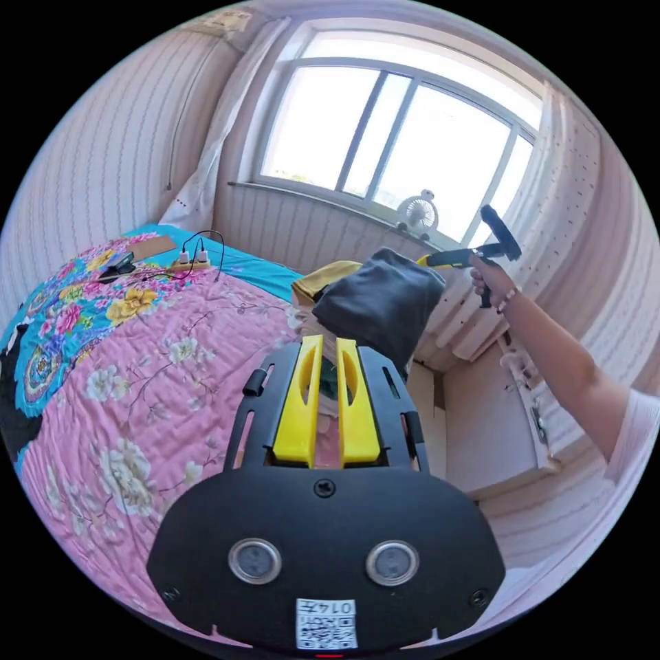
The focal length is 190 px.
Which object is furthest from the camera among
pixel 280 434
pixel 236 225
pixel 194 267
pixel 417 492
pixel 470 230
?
pixel 236 225

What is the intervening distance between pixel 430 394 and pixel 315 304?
1384 millimetres

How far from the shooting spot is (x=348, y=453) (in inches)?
2.36

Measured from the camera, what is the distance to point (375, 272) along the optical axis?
44.6 centimetres

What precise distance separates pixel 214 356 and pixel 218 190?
174.2 cm

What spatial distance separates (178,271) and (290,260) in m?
0.987

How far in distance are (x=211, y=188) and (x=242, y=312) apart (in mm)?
1507

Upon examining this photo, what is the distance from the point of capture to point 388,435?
2.56 inches

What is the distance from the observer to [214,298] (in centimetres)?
65.5

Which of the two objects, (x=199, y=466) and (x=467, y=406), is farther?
(x=467, y=406)

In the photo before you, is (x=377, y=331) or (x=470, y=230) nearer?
(x=377, y=331)

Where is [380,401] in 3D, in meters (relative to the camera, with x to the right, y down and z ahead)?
(0.020, 0.028, 0.079)

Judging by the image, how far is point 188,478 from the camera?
0.843 ft

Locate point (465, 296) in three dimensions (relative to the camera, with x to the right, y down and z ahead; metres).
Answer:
(0.881, -0.262, 1.099)

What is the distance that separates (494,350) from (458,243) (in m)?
0.825

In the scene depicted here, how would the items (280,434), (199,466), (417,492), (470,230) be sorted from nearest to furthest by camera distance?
(417,492) < (280,434) < (199,466) < (470,230)

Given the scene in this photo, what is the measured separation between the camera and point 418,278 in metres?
0.430

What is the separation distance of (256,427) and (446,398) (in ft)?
5.621

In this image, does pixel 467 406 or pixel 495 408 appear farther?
pixel 467 406

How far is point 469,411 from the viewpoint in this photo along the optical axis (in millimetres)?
1080

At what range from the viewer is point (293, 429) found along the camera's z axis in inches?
2.63

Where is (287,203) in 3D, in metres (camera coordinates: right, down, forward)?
(-0.361, -1.022, 1.266)

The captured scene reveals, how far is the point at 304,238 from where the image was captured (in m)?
1.402
